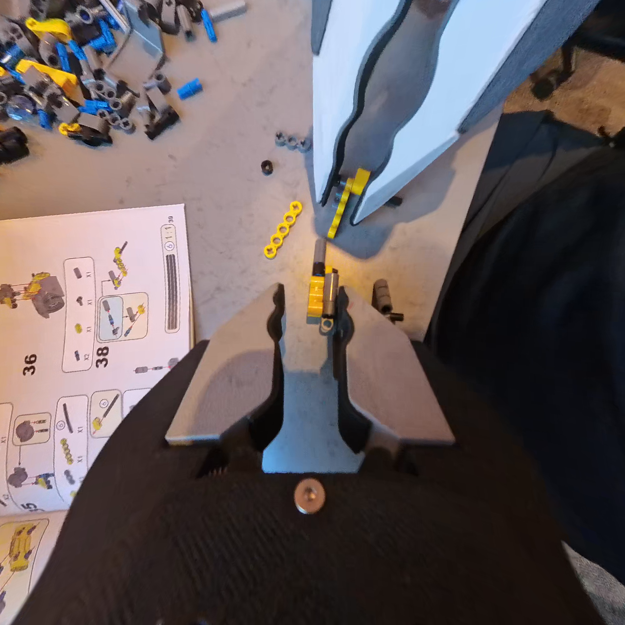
What's the distance to the spot at column 332, row 240 from the camera position? Round it.
~17 centimeters.
please estimate depth for the spot at column 17, row 40
Round it.
~16 centimeters.
How far away does the spot at column 595, row 228 sit from the point where this was shot? Round it.
~16 centimeters.
How far away does the spot at column 450, row 436 sit from the point where this was shot? Round it.
~6 centimeters.
What is the depth value of the spot at column 528, row 101? Round it.
~86 centimeters.
Given the spot at column 525, row 439 and the spot at column 416, row 163, return the one farther from the camera.
The spot at column 525, row 439.
Say how far the spot at column 528, row 101 is from the spot at column 595, row 228. Round it.
~110 centimeters.
what's the real distance the spot at column 525, row 439 to the spot at column 416, row 163
Round it.
~19 centimeters.
